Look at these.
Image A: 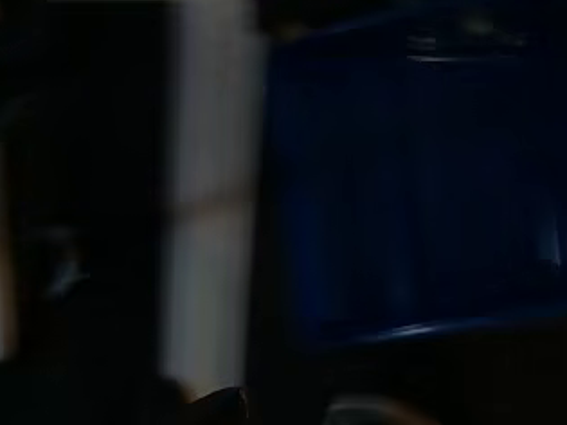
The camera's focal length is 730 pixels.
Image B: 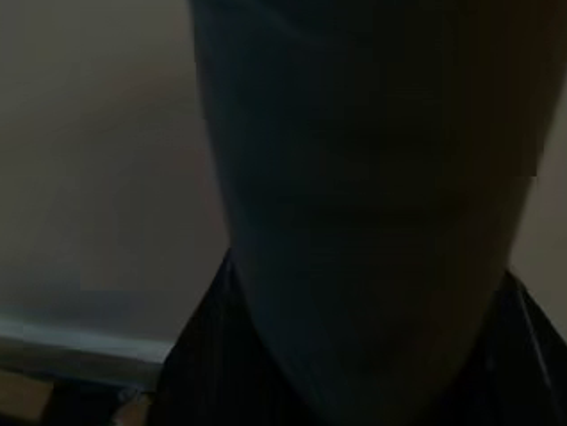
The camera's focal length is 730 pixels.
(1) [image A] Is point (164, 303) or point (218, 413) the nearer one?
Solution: Point (218, 413).
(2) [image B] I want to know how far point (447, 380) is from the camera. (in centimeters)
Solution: Depth: 7.1 cm.
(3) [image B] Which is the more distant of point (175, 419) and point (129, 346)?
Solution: My answer is point (129, 346).
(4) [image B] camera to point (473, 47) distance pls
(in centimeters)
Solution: That's 5.8 cm.
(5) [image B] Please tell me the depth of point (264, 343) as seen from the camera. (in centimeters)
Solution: Point (264, 343) sits about 7.0 cm away.
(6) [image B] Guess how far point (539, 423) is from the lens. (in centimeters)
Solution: Depth: 6.5 cm.
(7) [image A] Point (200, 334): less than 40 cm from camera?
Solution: No
